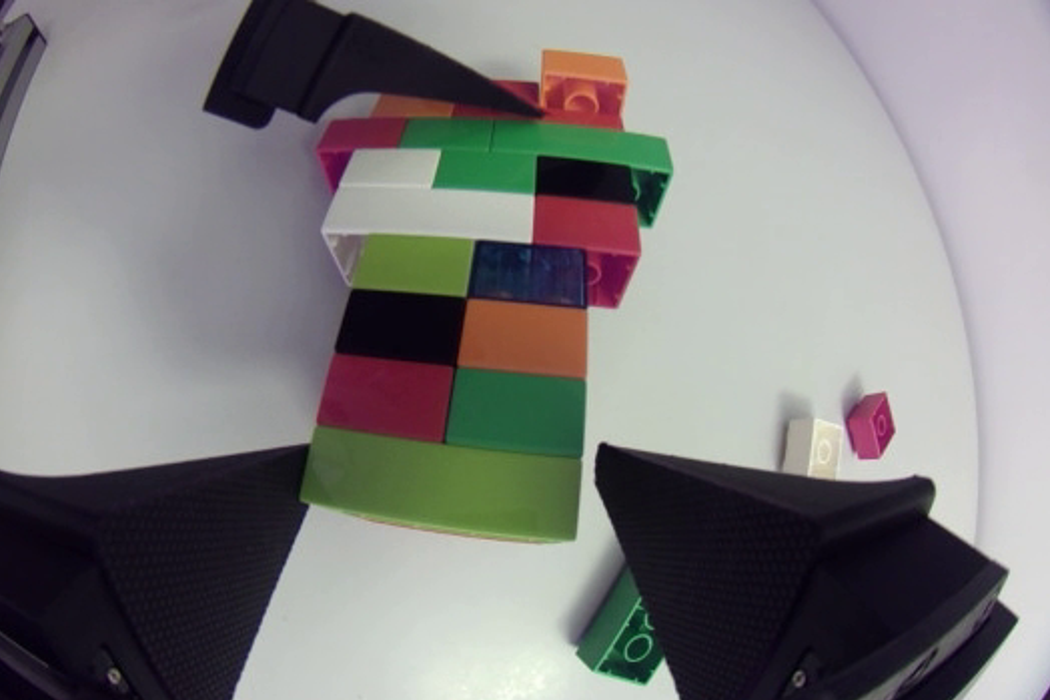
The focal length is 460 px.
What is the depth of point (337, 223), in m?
0.13
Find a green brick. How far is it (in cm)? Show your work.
Position in the image: (513, 410)
Edge pixels: (451, 405), (584, 419)
Span in the image = √((584 − 451)² + (419 − 405)²) = 134 px
Physical span ≈ 3.1 cm
Depth = focal length × physical span ÷ span in the image = 460 × 3.1 ÷ 134 = 10.6 cm
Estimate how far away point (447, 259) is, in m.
0.12
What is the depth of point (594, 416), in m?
0.18
